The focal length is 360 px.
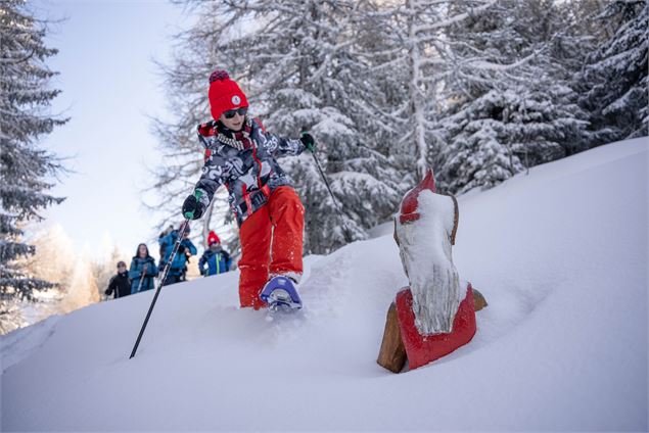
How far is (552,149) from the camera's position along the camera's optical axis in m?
11.6

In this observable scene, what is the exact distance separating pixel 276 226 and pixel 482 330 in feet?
4.73

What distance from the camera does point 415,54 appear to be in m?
9.54

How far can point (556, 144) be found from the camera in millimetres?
10883

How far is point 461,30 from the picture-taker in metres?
12.3

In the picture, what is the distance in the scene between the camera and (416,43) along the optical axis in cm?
948

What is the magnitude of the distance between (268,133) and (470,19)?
1263cm

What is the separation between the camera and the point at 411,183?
1201 centimetres

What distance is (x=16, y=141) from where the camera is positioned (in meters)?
9.45

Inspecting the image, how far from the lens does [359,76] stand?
33.6 feet

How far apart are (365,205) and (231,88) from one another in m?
6.83

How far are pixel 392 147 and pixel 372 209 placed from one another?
2.17m

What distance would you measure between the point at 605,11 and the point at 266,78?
1084 cm

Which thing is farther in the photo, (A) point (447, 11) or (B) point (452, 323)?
(A) point (447, 11)

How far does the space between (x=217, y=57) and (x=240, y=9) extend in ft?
5.65

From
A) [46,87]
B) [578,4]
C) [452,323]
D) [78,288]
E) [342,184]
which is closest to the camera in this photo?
[452,323]

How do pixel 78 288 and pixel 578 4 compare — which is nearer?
pixel 578 4

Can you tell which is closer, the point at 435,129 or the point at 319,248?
the point at 319,248

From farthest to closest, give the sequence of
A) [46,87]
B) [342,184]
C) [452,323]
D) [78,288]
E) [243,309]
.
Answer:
[78,288]
[46,87]
[342,184]
[243,309]
[452,323]

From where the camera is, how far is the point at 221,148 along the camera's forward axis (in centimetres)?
269

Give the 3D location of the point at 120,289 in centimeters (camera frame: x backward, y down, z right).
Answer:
(-778, 158, -443)

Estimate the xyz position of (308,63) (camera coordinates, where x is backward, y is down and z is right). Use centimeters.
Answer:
(-942, -401, -43)

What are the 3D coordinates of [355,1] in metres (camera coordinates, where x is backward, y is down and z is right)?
(-9.83, -5.89, 0.84)
